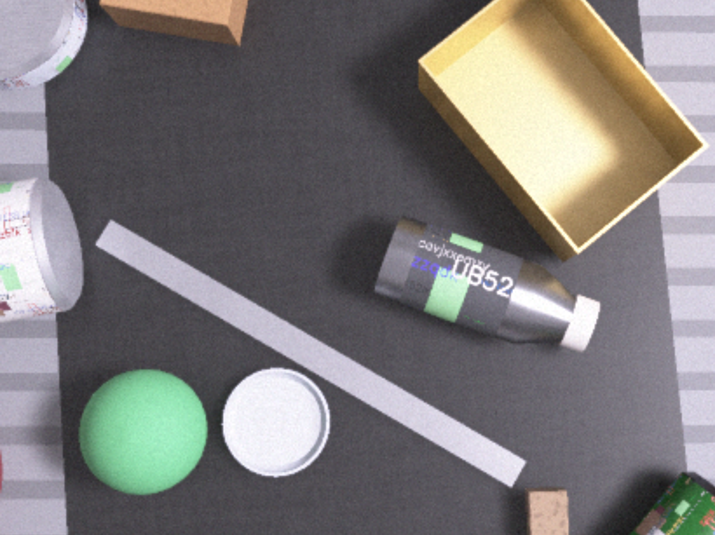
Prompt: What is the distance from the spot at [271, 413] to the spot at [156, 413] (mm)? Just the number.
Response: 79

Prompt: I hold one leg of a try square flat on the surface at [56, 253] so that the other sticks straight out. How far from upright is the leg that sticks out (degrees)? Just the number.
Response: 90

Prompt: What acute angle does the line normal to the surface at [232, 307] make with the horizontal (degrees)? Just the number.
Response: 90

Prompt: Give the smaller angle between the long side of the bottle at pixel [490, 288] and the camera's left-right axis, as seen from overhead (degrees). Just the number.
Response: 20

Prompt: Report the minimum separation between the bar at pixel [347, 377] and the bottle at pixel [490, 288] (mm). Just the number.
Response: 42

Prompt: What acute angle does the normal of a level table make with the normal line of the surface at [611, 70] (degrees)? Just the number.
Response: 89

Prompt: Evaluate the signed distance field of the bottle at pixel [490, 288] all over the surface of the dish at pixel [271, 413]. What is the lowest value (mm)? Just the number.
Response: 62

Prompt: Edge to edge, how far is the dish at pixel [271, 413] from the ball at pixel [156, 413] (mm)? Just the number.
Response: 12

